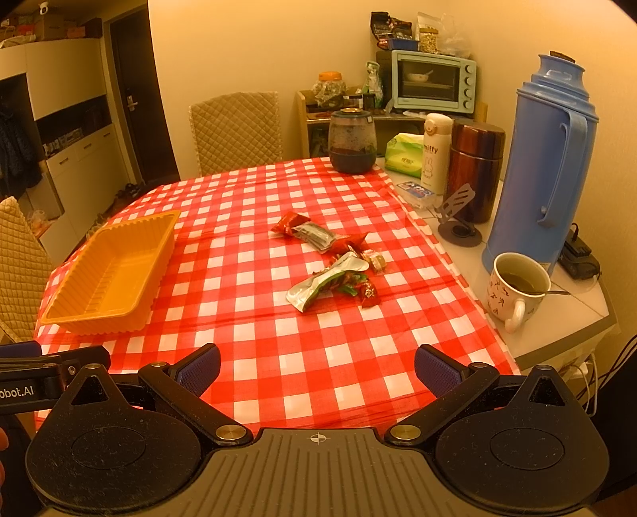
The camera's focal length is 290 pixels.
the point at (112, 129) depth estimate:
237.3 cm
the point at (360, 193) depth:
65.2 cm
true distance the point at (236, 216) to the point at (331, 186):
23.5 cm
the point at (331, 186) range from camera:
68.8 cm
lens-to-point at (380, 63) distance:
118.4 cm
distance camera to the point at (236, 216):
61.2 cm
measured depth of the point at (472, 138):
45.2 cm
